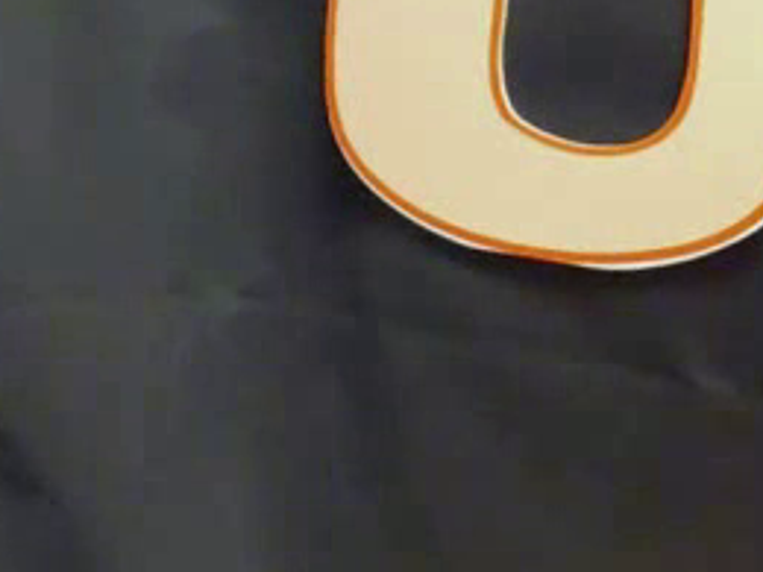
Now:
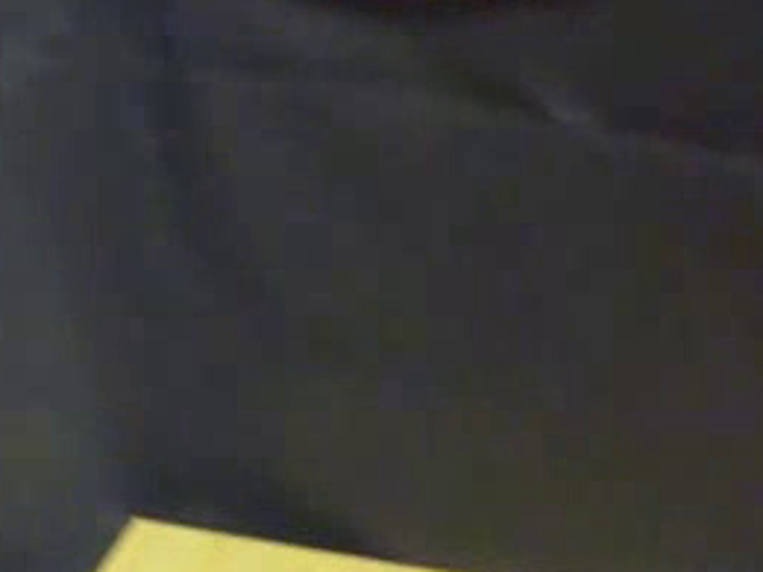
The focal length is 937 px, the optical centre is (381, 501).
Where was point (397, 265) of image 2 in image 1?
[560, 506]
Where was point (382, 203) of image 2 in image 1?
[550, 453]
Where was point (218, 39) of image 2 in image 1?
[406, 297]
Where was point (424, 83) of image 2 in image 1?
[590, 349]
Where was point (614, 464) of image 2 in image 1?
out of view
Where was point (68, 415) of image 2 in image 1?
out of view
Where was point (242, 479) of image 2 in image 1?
out of view
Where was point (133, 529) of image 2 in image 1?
out of view
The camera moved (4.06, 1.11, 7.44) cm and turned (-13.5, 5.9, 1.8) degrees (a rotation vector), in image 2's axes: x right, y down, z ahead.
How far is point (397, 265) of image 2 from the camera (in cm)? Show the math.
Same point in image 1: (560, 506)
Lens distortion: too large to triangulate
Depth by eye: about 48.7 cm
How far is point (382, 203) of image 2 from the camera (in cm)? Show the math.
Same point in image 1: (550, 453)
Lens distortion: too large to triangulate
Depth by eye: about 46.5 cm
